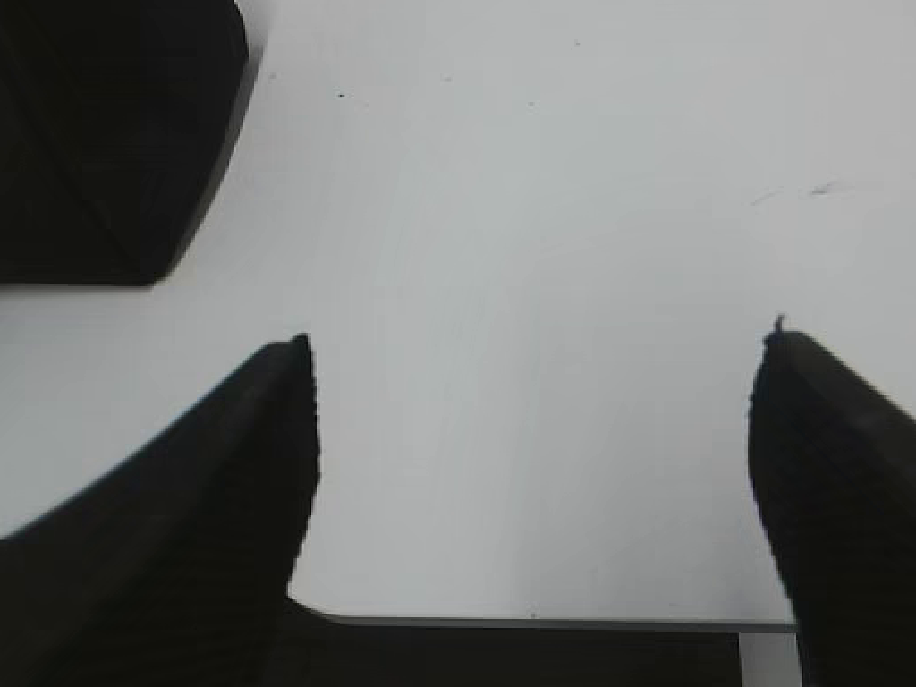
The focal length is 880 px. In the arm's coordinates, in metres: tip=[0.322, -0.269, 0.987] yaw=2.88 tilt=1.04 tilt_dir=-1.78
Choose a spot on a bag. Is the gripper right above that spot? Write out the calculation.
Bag: at (108, 52)
Where the gripper would land: (574, 663)
Offset right in the image ≈ -0.172 m
Offset up in the image ≈ 0.206 m
Image right, in the arm's axes = (cos(yaw), sin(yaw)) = (cos(2.88), sin(2.88)) = (-0.966, 0.259)
Image up, in the arm's axes = (-sin(yaw), cos(yaw)) = (-0.259, -0.966)
Move = offset right × image right + offset up × image up = -0.172 × (-0.966, 0.259) + 0.206 × (-0.259, -0.966) = (0.113, -0.244) m
Target = tip + move = (0.322, -0.269) + (0.113, -0.244) = (0.435, -0.513) m
Length of the move = √(0.113² + (-0.244)²) = 0.269 m
Lined up (within 0.02 m)? 0.269 ≥ 0.02, so no
